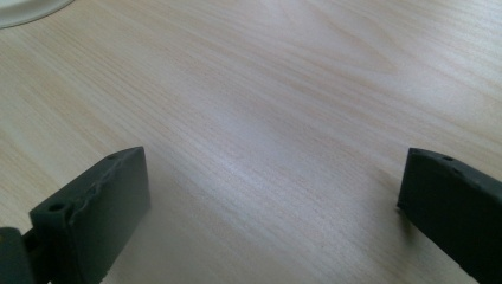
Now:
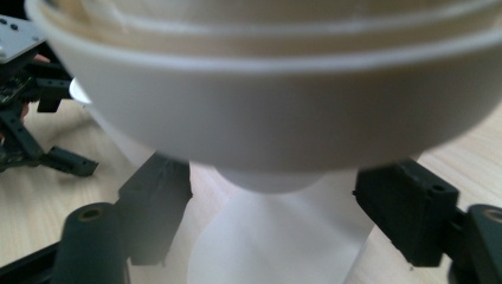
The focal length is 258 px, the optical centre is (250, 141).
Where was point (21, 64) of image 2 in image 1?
out of view
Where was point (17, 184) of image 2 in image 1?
out of view
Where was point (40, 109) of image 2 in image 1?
out of view
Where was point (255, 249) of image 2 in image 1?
out of view
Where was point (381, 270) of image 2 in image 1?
out of view
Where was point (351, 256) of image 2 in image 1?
out of view
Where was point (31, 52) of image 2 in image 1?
out of view
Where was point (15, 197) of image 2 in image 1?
out of view
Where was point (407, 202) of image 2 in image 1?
on the gripper
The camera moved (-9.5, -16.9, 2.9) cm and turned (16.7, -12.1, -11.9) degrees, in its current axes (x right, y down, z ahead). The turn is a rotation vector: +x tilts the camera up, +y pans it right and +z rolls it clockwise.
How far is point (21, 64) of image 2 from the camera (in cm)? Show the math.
Same point in image 1: out of view, so can't triangulate
Depth ≈ 22.6 cm
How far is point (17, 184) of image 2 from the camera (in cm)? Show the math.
Same point in image 1: out of view, so can't triangulate
Depth ≈ 24.8 cm
